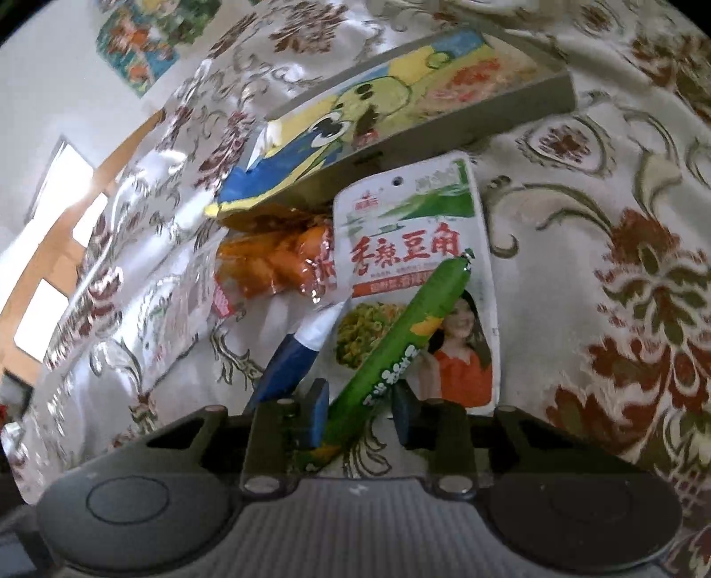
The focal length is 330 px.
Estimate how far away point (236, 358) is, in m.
0.227
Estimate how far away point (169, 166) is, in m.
0.516
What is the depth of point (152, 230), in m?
0.386
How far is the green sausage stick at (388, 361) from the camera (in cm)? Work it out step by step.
True size ~ 1.7 cm
Opposite edges: (372, 350), (403, 372)
Apparent size = sqrt((403 - 372)**2 + (372 - 350)**2) = 38 px
Distance = focal length * true size / apparent size = 330 * 1.7 / 38 = 14.8 cm
